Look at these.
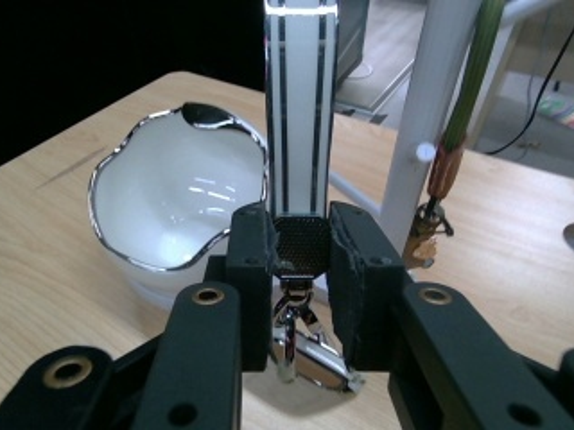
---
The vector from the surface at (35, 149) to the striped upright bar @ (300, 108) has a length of 18 inches.
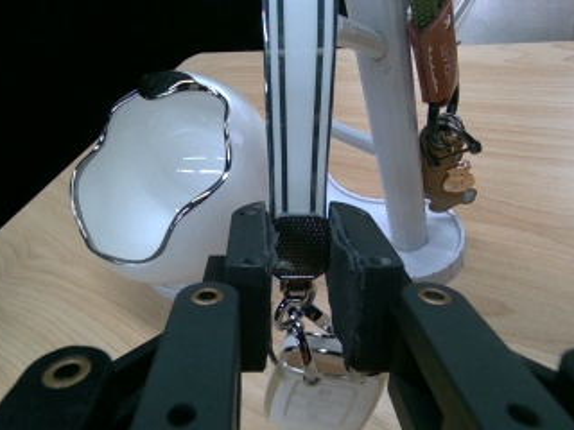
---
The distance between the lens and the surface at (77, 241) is 14 inches.
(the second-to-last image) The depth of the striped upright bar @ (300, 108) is 4 inches.
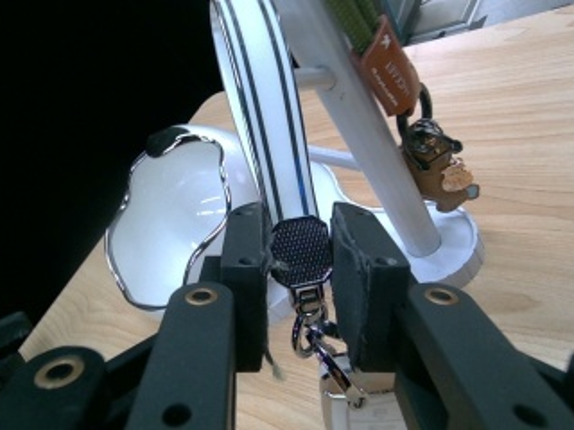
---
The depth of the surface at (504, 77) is 11 inches.
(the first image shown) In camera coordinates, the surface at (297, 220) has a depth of 4 inches.
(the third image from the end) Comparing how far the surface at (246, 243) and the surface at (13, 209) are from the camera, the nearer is the surface at (246, 243).
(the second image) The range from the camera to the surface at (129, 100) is 10 inches.
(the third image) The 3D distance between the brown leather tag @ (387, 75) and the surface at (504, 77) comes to 8 inches.
